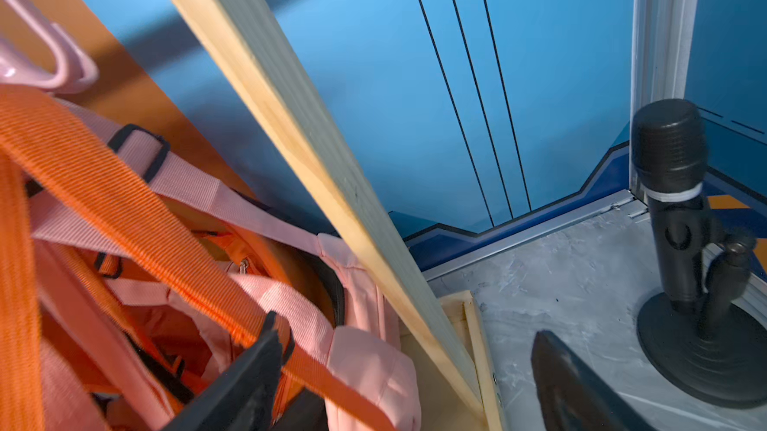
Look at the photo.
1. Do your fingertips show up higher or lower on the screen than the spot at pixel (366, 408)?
Higher.
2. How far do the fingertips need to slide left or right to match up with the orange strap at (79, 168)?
133 millimeters to the left.
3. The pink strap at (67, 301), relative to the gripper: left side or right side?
Left.
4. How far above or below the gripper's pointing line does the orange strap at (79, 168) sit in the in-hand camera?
40 millimeters up.
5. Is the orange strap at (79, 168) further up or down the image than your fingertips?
Up.
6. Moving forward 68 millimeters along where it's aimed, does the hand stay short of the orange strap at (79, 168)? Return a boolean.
False
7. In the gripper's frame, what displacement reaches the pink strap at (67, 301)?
205 millimeters to the left, 50 millimeters down and 62 millimeters forward.
